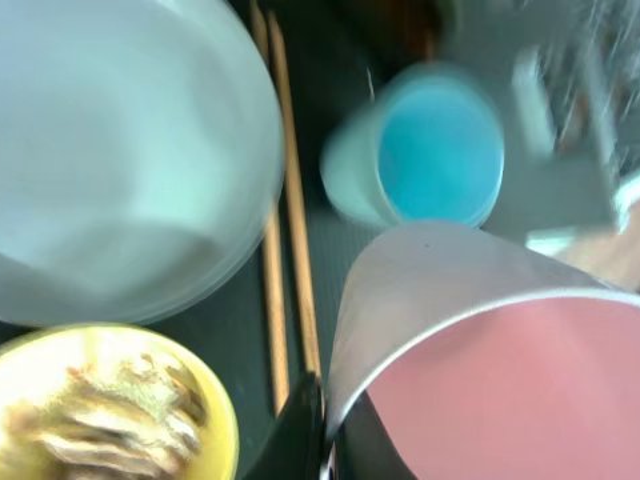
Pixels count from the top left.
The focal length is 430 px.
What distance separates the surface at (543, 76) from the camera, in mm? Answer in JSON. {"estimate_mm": 250}
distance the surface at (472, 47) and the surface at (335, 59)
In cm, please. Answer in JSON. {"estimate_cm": 9}
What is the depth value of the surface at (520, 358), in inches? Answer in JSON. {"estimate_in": 5}
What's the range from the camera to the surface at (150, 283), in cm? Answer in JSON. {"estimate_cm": 24}
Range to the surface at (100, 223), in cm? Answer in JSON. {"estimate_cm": 23}
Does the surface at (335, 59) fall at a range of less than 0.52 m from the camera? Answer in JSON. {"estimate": true}
